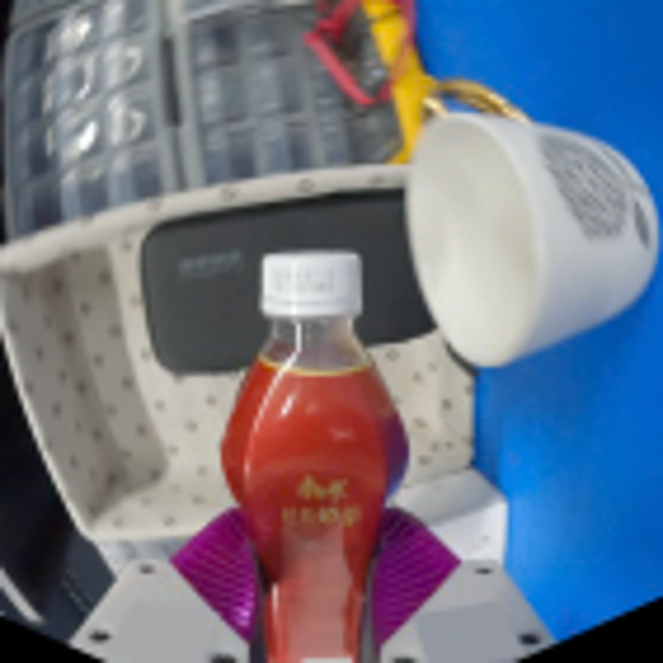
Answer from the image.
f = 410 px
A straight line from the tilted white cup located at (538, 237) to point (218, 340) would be 214 millimetres long.
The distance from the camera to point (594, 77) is 126 millimetres.
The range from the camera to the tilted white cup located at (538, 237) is 100 millimetres.
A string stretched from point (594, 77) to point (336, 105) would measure 258 millimetres.
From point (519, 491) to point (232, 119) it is 387 millimetres.
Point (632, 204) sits 113 millimetres from the camera.
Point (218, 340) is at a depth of 266 millimetres.
